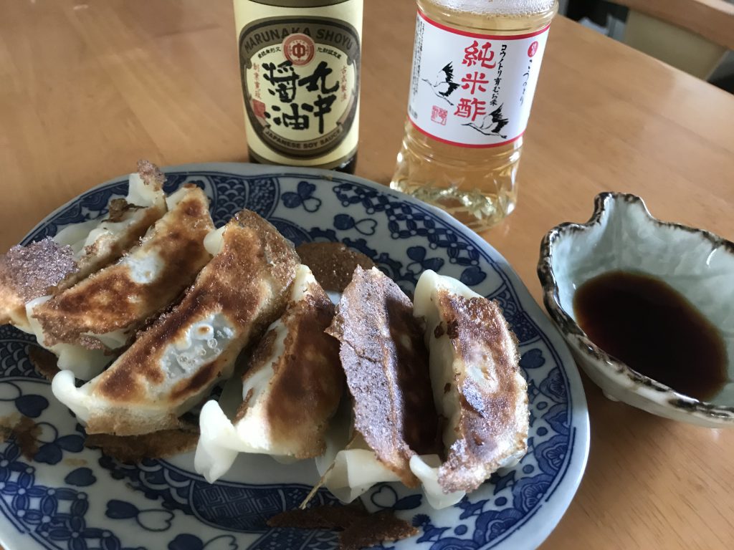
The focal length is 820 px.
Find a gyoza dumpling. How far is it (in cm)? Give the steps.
Position in the image: (190, 336)
Edge pixels: (89, 432), (287, 241)
Size in pixels = √((287 − 89)² + (432 − 241)²) = 275 px
Physical size ≈ 9.3 cm
Depth = focal length × physical size ÷ size in pixels = 820 × 9.3 ÷ 275 = 27.7 cm
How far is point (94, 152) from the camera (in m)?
0.408
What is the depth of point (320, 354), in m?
0.275
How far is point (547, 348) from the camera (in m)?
0.300
